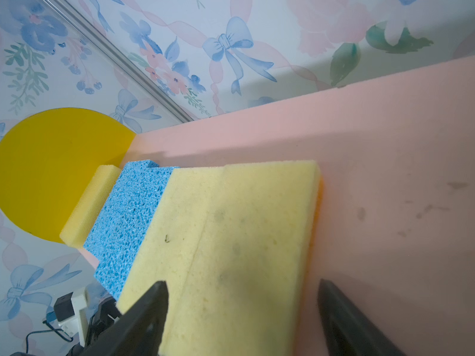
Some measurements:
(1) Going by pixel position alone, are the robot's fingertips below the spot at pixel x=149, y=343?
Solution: Nope.
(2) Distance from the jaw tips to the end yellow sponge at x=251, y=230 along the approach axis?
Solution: 2.9 centimetres.
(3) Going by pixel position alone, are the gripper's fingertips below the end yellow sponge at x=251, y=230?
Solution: Yep.
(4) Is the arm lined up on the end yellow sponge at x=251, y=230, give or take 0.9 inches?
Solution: Yep.
